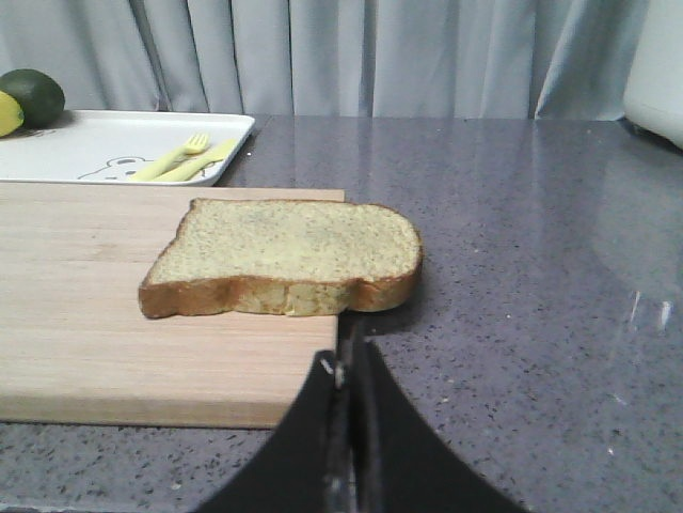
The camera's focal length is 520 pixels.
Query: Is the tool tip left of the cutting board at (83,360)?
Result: No.
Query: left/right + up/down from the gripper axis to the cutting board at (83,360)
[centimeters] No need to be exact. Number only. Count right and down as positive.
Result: (-11, 5)
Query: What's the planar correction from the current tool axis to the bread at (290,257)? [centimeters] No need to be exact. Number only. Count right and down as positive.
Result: (-3, 3)
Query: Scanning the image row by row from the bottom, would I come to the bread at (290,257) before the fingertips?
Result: No.
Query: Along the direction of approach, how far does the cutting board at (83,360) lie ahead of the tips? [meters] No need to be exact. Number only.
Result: 0.09
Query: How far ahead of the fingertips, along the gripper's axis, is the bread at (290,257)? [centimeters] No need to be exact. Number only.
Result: 16
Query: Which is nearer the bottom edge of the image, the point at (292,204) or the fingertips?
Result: The fingertips.
